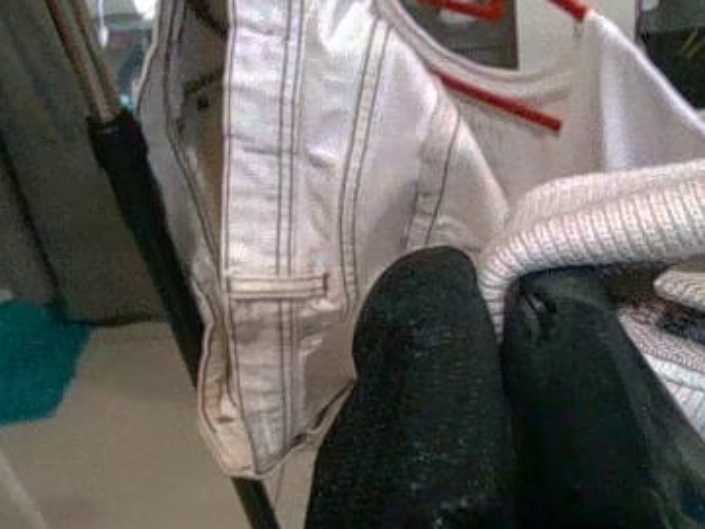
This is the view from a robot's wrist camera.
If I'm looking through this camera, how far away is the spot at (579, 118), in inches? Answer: 13.7 in or so.
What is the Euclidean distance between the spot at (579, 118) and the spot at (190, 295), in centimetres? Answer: Somewhere around 28.7 cm.
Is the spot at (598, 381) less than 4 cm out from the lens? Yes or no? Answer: No.
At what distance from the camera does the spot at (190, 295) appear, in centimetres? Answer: Roughly 52.7 cm.
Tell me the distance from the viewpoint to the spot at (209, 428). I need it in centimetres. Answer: 49.9 cm or so.
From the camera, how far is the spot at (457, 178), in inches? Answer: That's 13.0 in.
